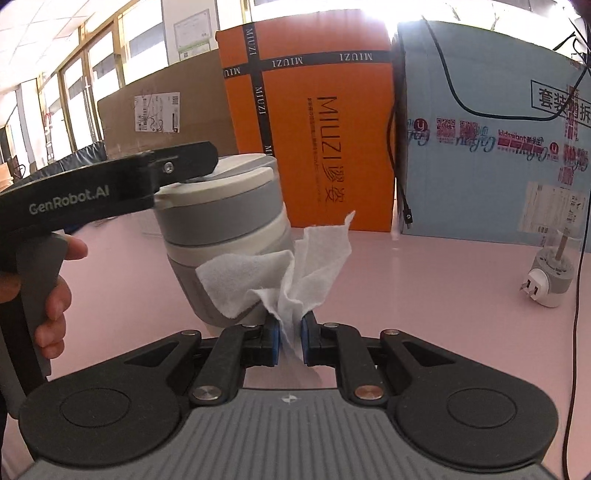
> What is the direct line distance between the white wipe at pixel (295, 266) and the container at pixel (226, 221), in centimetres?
About 3.9 centimeters
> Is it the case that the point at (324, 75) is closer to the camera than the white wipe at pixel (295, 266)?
Nope
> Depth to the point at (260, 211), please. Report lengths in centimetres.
About 13.7 centimeters
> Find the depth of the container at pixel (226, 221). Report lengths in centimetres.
About 13.0 centimeters
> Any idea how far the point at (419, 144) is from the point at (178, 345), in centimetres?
About 31.5 centimeters
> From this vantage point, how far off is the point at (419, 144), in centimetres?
About 28.0 centimeters
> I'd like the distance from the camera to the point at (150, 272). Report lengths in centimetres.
About 34.4 centimeters
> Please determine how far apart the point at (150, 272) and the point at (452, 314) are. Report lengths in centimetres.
About 36.5 centimeters
